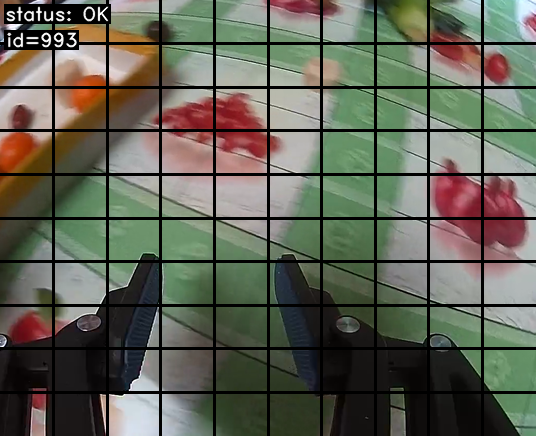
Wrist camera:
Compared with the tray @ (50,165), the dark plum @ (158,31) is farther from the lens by 9.4 centimetres.
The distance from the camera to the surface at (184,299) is 16.0 centimetres.
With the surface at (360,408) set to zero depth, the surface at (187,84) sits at 17.8 centimetres.
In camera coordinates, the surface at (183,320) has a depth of 15.5 centimetres.
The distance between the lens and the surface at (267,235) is 17.9 centimetres.
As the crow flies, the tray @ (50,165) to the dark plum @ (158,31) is 17.6 centimetres.
